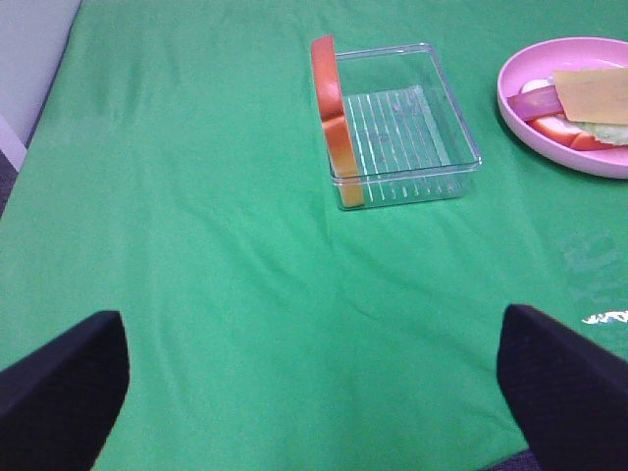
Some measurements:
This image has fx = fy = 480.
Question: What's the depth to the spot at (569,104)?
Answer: 483 mm

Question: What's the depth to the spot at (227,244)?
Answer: 444 mm

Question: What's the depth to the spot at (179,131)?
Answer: 548 mm

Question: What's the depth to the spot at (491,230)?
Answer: 435 mm

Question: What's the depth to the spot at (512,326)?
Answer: 114 mm

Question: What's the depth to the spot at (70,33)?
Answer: 696 mm

